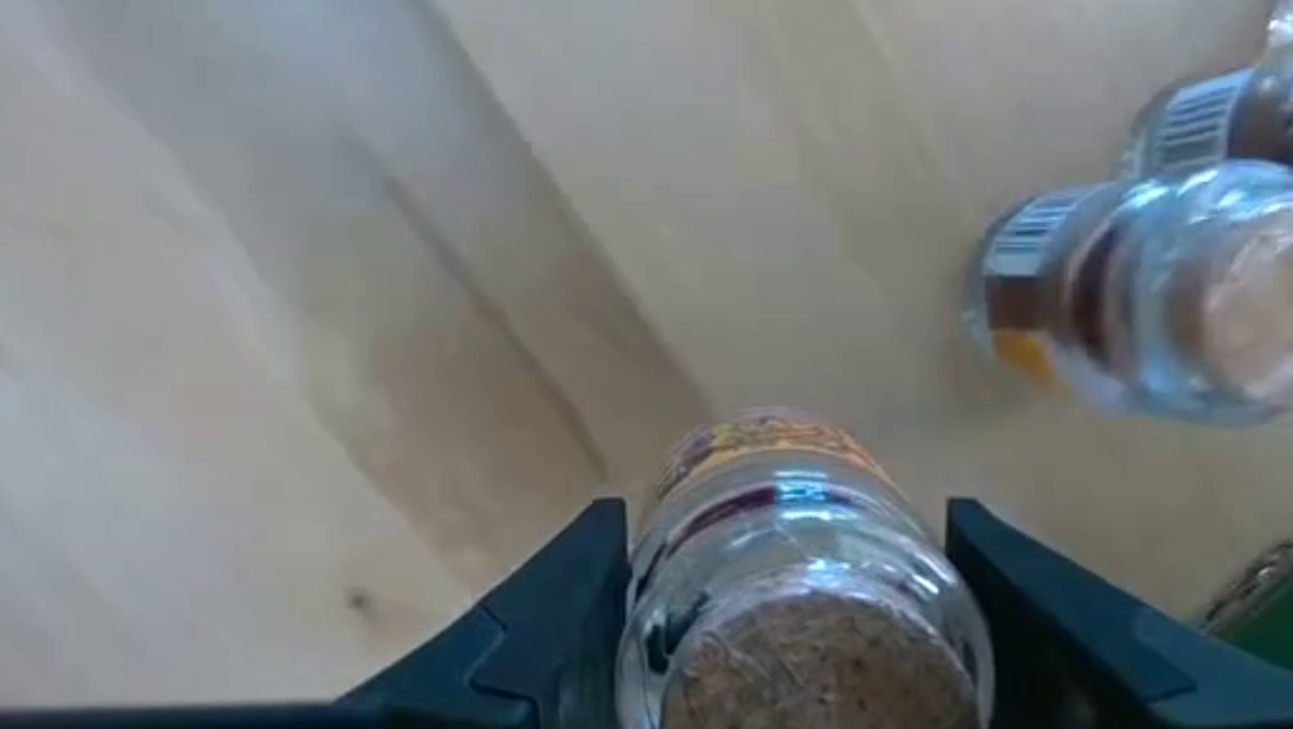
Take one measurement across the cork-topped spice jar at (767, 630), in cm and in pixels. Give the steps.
Real span ≈ 3.5 cm
Endpoints: (623, 630), (986, 630)
Apparent span = 986 − 623 = 363 px
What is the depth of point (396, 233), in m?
0.187
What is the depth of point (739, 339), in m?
0.158
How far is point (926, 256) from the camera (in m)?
0.162
